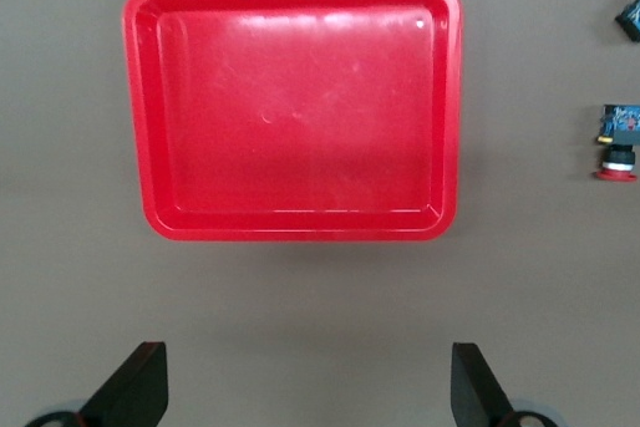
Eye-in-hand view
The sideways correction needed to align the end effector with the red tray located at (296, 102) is 1.5 inches left.
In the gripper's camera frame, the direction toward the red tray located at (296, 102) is up.
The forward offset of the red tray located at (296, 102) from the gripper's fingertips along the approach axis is 14.0 inches.
